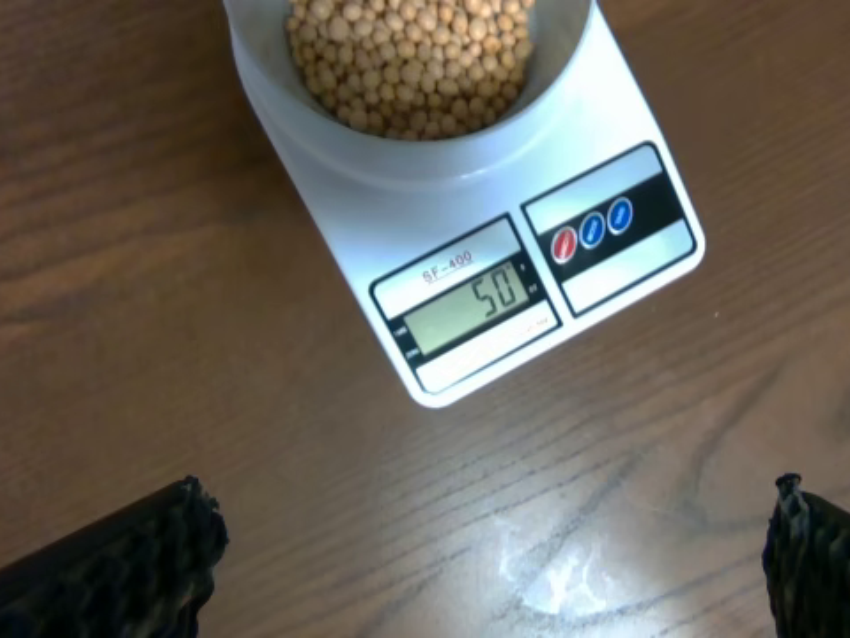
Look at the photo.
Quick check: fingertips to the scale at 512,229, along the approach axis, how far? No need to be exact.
Around 17 cm

